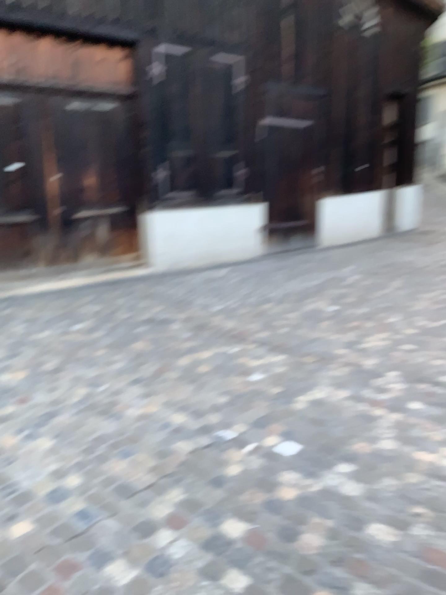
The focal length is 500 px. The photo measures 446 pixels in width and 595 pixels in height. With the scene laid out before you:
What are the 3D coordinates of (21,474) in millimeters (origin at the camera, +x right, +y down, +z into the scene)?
(-913, 831, 2270)

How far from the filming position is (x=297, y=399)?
289cm

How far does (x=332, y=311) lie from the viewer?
472 cm

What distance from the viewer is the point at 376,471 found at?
2.19 meters

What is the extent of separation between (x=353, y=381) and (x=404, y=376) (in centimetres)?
34

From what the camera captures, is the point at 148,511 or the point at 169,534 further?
the point at 148,511

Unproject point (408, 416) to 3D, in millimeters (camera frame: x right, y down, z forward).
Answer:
(993, 664, 2658)

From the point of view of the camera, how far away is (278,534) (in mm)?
1843

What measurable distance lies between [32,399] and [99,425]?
1.93ft

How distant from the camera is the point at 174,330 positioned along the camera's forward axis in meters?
4.25

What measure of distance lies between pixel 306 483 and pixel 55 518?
1.03 meters

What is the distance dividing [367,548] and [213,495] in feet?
2.07

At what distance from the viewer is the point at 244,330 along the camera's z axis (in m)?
4.22

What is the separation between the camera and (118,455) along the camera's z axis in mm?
2385

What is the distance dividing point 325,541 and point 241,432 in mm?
818

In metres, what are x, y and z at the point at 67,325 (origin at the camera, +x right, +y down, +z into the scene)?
(-1.38, 0.31, 4.47)

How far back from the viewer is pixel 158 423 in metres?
2.68

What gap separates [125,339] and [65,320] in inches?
35.5

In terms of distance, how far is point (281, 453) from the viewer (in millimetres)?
2354
